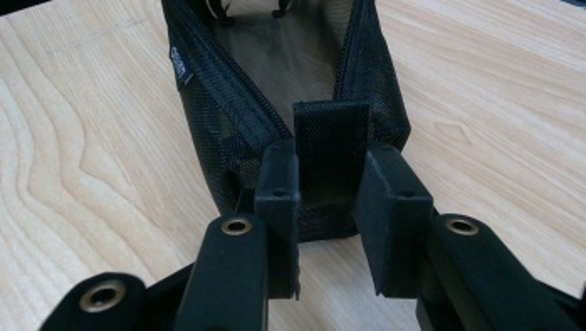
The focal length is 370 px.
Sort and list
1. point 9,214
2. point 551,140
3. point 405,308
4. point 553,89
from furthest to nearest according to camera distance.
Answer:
point 553,89, point 551,140, point 9,214, point 405,308

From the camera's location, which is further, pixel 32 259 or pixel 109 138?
pixel 109 138

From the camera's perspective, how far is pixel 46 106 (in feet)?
0.71

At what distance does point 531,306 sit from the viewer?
53 mm

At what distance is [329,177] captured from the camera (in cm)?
9.5

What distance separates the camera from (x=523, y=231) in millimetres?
161

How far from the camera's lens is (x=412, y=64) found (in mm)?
238

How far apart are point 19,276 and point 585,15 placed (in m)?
0.39

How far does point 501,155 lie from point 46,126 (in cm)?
24.9

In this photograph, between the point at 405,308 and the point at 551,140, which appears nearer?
the point at 405,308

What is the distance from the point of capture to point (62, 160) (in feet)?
0.62

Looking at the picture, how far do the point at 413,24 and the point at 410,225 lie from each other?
0.23 m

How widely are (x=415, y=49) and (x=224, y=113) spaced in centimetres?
19.1

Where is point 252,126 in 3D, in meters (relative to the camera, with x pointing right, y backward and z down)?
(-0.011, -0.097, -0.010)

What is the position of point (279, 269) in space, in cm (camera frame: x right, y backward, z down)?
(-0.3, -7.8, 2.2)

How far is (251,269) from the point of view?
0.06m

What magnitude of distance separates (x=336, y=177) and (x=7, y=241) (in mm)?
155

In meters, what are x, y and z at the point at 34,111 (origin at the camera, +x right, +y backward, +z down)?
(-0.153, -0.213, -0.032)

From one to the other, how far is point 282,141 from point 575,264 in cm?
13.9

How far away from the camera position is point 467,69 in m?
0.23

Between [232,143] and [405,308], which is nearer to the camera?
[232,143]

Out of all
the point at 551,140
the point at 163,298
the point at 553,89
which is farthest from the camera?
the point at 553,89

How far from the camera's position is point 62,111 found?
21.3 centimetres
